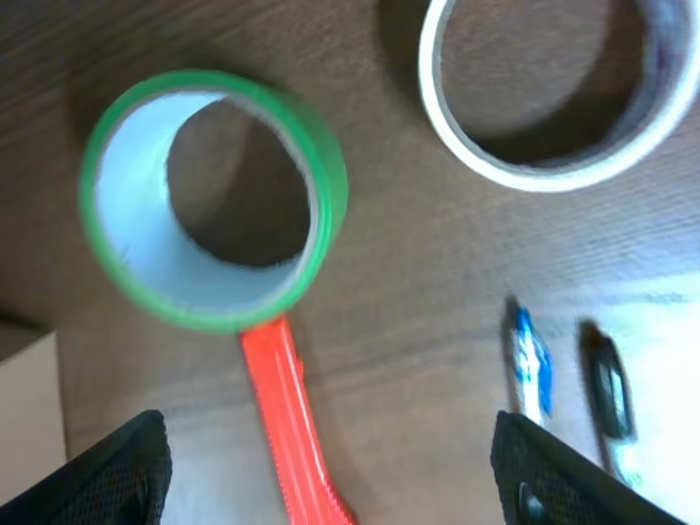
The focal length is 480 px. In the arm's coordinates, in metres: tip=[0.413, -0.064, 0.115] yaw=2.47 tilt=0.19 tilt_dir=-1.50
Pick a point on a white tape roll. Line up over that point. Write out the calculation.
White tape roll: pixel (664, 86)
Where the gripper would land: (371, 261)
Error right in the image ≈ 0.099 m
Error up in the image ≈ 0.073 m
Image right, in the arm's axes = (cos(yaw), sin(yaw)) = (cos(2.47), sin(2.47)) = (-0.783, 0.622)
Image up, in the arm's axes = (-sin(yaw), cos(yaw)) = (-0.622, -0.783)
Move = error right × image right + error up × image up = 0.099 × (-0.783, 0.622) + 0.073 × (-0.622, -0.783) = (-0.123, 0.004) m
New position = tip + move = (0.413, -0.064) + (-0.123, 0.004) = (0.290, -0.060) m
Distance to move = √((-0.123)² + 0.004²) = 0.123 m
Lined up already (within 0.02 m)? 0.123 ≥ 0.02, so no
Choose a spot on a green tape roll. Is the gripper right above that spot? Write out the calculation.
Green tape roll: pixel (210, 293)
Where the gripper would land: (371, 261)
Error right in the image ≈ -0.062 m
Error up in the image ≈ -0.006 m
Image right, in the arm's axes = (cos(yaw), sin(yaw)) = (cos(2.47), sin(2.47)) = (-0.783, 0.622)
Image up, in the arm's axes = (-sin(yaw), cos(yaw)) = (-0.622, -0.783)
Move = error right × image right + error up × image up = -0.062 × (-0.783, 0.622) + (-0.006) × (-0.622, -0.783) = (0.052, -0.034) m
New position = tip + move = (0.413, -0.064) + (0.052, -0.034) = (0.465, -0.098) m
Distance to move = √(0.052² + (-0.034)²) = 0.062 m
Lined up (within 0.02 m)? 0.062 ≥ 0.02, so no
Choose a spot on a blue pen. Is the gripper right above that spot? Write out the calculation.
Blue pen: pixel (531, 355)
Where the gripper would land: (371, 261)
Error right in the image ≈ 0.072 m
Error up in the image ≈ -0.039 m
Image right, in the arm's axes = (cos(yaw), sin(yaw)) = (cos(2.47), sin(2.47)) = (-0.783, 0.622)
Image up, in the arm's axes = (-sin(yaw), cos(yaw)) = (-0.622, -0.783)
Move = error right × image right + error up × image up = 0.072 × (-0.783, 0.622) + (-0.039) × (-0.622, -0.783) = (-0.032, 0.075) m
New position = tip + move = (0.413, -0.064) + (-0.032, 0.075) = (0.381, 0.011) m
Distance to move = √((-0.032)² + 0.075²) = 0.082 m
Lined up (within 0.02 m)? 0.082 ≥ 0.02, so no
